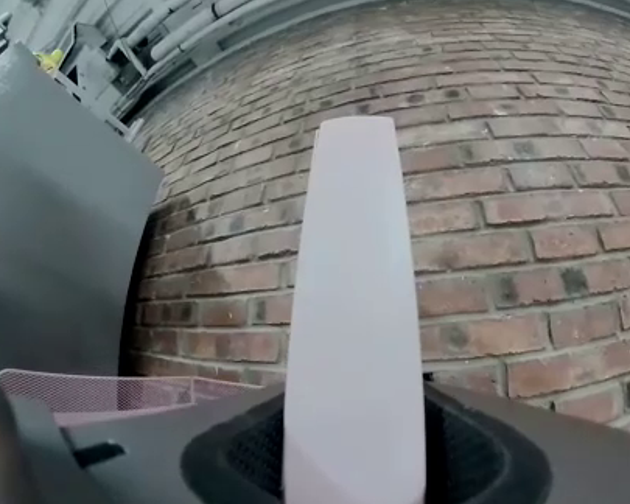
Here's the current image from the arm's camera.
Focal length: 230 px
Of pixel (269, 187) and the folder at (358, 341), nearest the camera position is the folder at (358, 341).
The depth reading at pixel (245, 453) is 0.058 m.
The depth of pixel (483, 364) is 0.215 m.
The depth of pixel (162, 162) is 0.789 m.
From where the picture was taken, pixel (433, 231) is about 0.302 m away.
